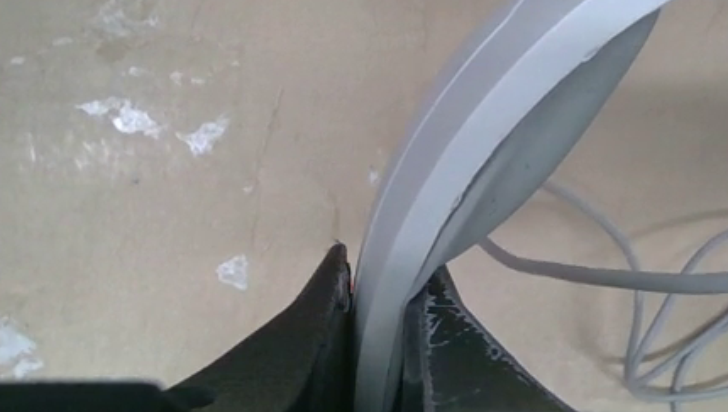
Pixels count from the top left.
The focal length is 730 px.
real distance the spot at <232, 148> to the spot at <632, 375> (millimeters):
251
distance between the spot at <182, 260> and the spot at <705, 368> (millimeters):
294
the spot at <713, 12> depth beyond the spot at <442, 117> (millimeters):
291
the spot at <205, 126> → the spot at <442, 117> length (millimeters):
285
